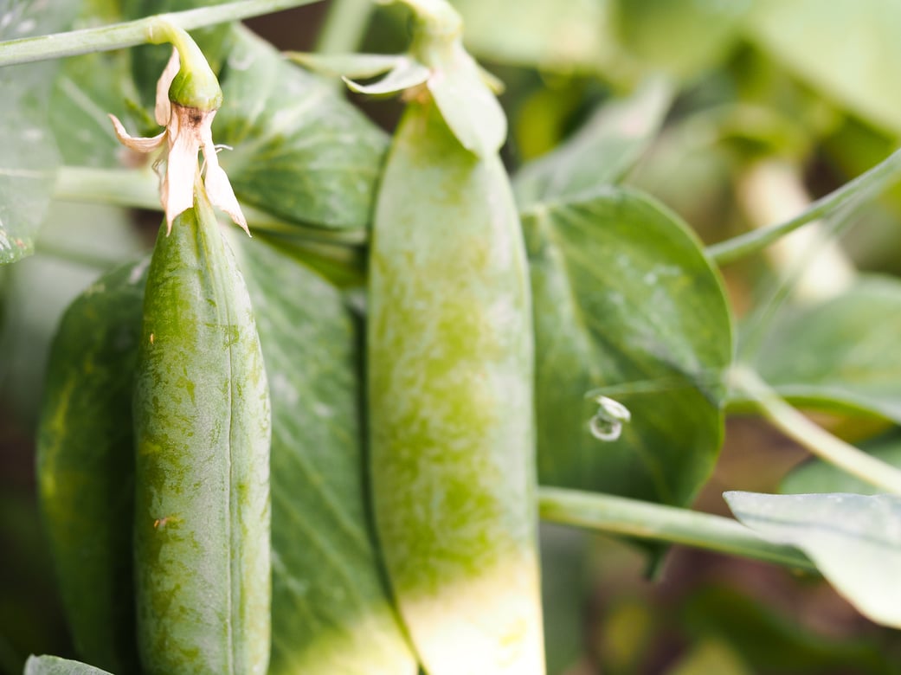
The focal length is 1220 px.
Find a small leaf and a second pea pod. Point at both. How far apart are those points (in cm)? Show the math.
Small leaf: at (625, 345), depth ≈ 14.0 cm
Second pea pod: at (453, 405), depth ≈ 12.3 cm
Gap across the image ≈ 2.1 cm
Depth gap = 14.0 - 12.3 = 1.7 cm
Straight-line distance = √(gap across the image² + depth gap²) = √(2.1² + 1.7²) = 2.7 cm
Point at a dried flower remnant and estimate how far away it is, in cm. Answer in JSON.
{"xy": [183, 150], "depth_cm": 10.3}
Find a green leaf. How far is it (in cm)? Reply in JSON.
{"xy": [319, 479], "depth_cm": 13.0}
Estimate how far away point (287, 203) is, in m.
0.131
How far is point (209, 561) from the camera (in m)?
0.110
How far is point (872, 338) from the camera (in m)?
0.173
